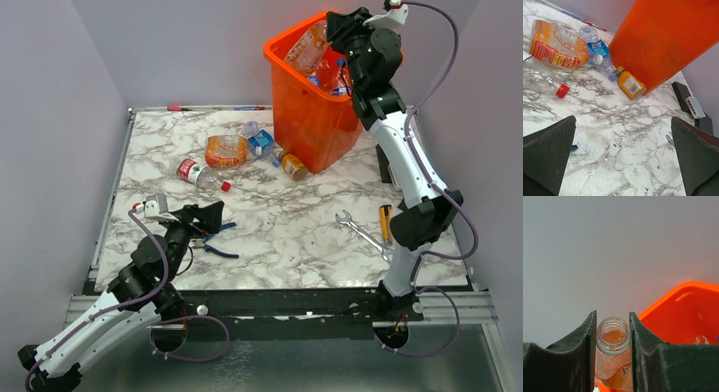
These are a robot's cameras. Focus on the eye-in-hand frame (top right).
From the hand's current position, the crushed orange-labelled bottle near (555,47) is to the left.
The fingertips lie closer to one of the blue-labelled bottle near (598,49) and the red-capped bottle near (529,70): the red-capped bottle.
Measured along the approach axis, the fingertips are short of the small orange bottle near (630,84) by 29.1 cm.
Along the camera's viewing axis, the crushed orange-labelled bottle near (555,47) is 39.0 cm out.
